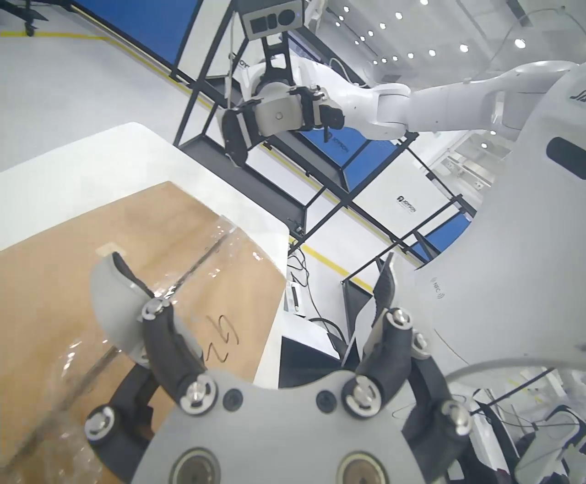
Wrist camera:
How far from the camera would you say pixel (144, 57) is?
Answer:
Its depth is about 236.4 centimetres.
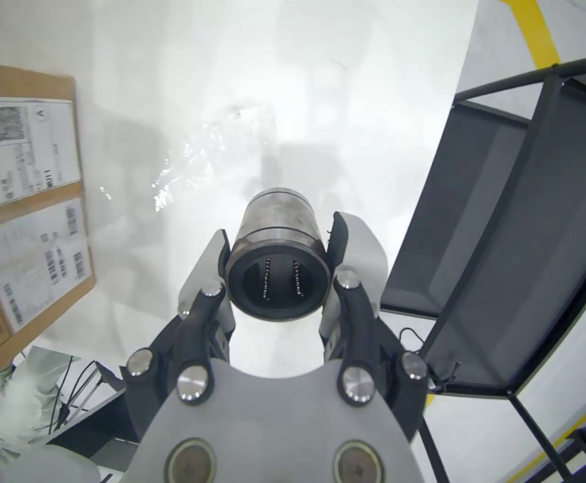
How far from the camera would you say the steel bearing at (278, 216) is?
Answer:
Its depth is about 10.8 centimetres.
